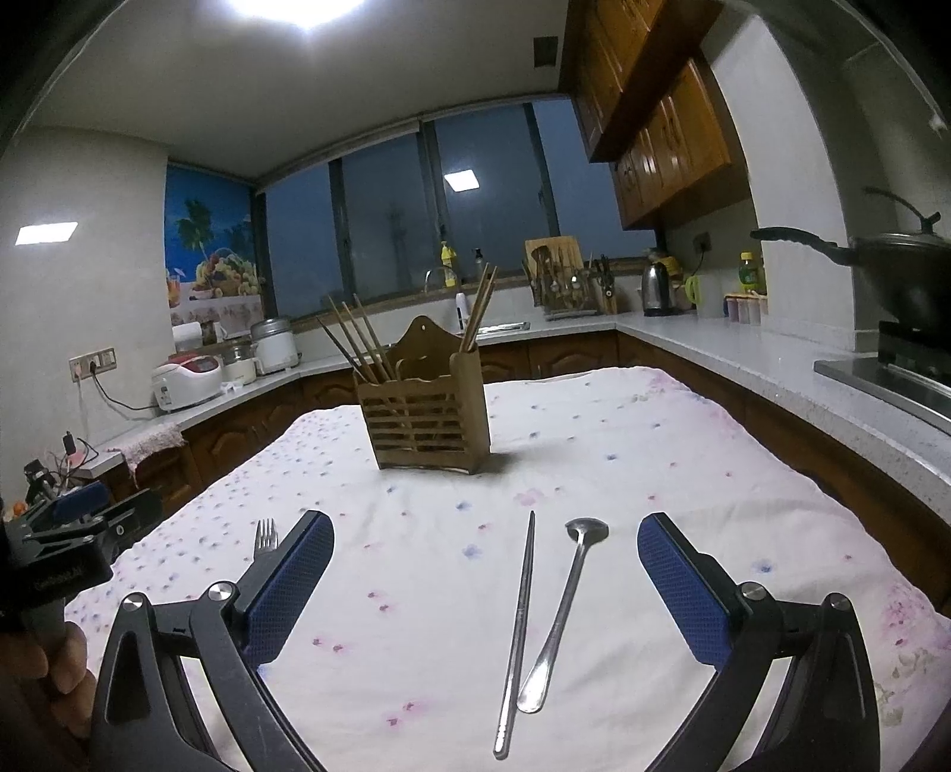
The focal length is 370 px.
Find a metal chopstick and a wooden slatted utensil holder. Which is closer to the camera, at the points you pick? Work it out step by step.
Metal chopstick: at (506, 717), depth ~ 13.9 cm
Wooden slatted utensil holder: at (427, 419), depth ~ 44.2 cm
Comparison: 13.9 < 44.2
Closer to the camera: metal chopstick
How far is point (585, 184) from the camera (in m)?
2.02
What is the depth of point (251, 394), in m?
1.31
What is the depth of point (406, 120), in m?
1.94
